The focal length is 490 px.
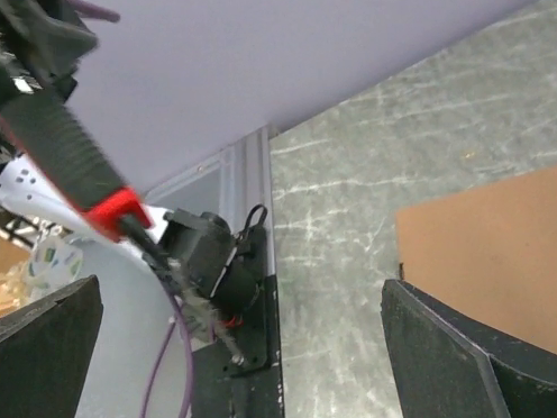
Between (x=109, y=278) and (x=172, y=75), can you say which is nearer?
(x=172, y=75)

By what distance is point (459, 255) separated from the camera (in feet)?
1.348

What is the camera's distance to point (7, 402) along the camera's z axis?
0.297ft

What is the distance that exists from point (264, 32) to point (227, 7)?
5.8 cm

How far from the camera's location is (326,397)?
18.52 inches

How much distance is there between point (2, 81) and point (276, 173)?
58.3cm

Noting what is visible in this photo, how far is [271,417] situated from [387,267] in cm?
19.6

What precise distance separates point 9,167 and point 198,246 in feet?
0.730

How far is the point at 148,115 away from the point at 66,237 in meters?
0.318

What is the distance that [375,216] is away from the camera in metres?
0.562

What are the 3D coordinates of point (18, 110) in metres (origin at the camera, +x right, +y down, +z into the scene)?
(-0.069, -0.026, 0.127)

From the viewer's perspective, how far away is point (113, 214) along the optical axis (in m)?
0.127

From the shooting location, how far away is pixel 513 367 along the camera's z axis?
0.255 feet

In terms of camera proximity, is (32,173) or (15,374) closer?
(15,374)

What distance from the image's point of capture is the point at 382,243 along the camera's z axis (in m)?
0.537

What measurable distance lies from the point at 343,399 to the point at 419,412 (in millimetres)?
373

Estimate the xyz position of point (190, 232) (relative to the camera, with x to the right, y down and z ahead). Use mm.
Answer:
(-91, 24, 495)

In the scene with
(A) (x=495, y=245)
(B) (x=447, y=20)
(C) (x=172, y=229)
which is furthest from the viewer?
(B) (x=447, y=20)

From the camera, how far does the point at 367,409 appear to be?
44.2 centimetres

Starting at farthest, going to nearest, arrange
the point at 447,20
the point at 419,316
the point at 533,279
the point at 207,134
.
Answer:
the point at 207,134 > the point at 447,20 > the point at 533,279 > the point at 419,316

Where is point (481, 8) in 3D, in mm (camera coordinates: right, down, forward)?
(260, -258, 643)

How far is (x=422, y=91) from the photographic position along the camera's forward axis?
0.635 m

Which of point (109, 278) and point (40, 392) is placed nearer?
point (40, 392)
